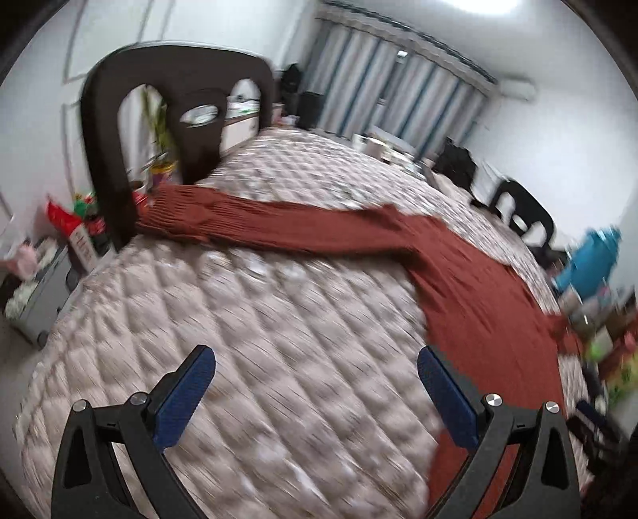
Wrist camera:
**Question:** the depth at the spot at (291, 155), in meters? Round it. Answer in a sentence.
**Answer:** The depth of the spot at (291, 155) is 0.40m.

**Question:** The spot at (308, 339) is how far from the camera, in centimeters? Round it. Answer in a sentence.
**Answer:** The spot at (308, 339) is at a depth of 16cm.

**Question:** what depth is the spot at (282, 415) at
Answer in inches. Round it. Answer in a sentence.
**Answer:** The camera sees the spot at (282, 415) at a depth of 5in.

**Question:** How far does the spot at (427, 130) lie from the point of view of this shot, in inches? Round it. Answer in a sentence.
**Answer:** In this image, the depth of the spot at (427, 130) is roughly 131in.

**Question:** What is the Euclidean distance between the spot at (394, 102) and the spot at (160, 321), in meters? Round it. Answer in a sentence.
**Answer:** A straight line from the spot at (394, 102) to the spot at (160, 321) would be 4.37m long.

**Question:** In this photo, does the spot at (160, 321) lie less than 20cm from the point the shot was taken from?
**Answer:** yes

